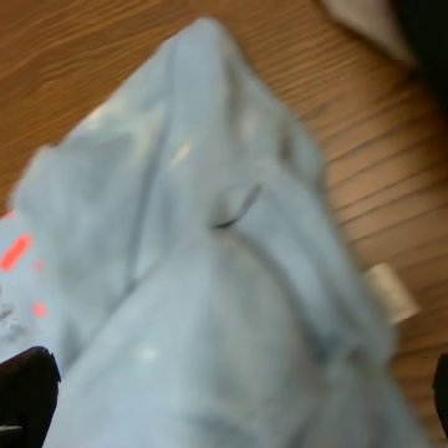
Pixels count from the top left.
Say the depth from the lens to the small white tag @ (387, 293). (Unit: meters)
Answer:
0.182 metres
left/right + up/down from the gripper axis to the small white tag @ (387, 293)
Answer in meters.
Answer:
right 0.064 metres / down 0.033 metres
